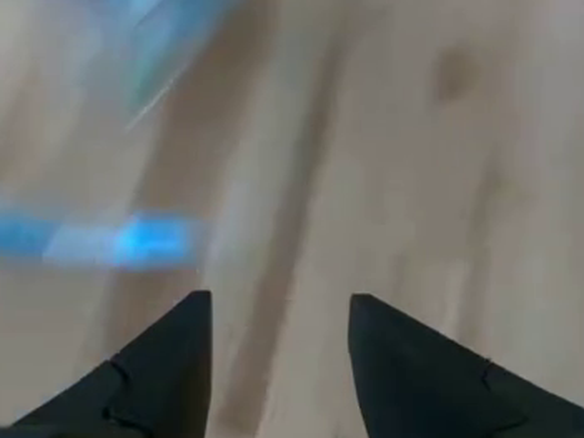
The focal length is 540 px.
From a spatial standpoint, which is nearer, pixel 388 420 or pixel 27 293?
pixel 388 420

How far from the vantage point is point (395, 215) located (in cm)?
30.8

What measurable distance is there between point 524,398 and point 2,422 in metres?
0.236

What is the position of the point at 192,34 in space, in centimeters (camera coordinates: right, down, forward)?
(-5.8, -10.6, 30.8)

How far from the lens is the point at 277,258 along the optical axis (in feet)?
0.928

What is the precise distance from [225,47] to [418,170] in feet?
0.432

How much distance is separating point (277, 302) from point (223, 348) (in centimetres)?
3.6

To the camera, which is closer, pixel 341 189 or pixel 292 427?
pixel 292 427

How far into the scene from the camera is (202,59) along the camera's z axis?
0.305 meters

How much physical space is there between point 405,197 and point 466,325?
7.7 cm

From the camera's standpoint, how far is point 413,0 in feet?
1.157

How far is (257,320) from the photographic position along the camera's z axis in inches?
10.67

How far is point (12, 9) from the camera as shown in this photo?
0.934ft

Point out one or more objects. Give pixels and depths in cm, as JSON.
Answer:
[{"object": "pale wooden table", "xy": [493, 144], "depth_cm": 33.7}]

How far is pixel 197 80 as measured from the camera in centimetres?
30.0

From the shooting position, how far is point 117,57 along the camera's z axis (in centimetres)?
29.2

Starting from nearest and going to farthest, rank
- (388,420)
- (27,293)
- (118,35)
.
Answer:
(388,420) → (27,293) → (118,35)

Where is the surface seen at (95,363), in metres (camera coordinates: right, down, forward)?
(-0.093, 0.069, 0.245)
